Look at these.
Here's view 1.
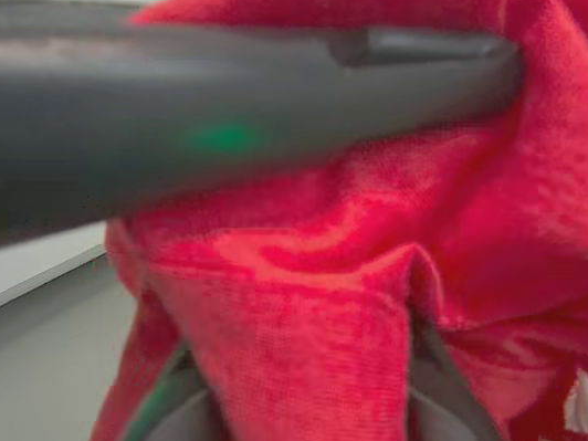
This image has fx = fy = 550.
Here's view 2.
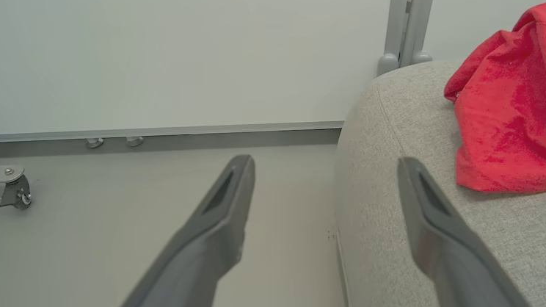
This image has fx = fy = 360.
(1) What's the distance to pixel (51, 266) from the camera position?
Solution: 65.2 cm
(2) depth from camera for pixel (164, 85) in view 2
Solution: 73.9 cm
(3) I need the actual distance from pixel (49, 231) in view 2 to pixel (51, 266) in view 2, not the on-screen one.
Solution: 8.3 cm
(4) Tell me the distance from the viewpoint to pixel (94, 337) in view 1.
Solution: 68.6 cm
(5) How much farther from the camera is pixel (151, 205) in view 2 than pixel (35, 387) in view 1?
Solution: 11.7 cm
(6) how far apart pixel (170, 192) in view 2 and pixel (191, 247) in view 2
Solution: 70.8 cm
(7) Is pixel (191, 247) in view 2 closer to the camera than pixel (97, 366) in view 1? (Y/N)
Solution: Y
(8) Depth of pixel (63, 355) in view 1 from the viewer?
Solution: 66.2 cm
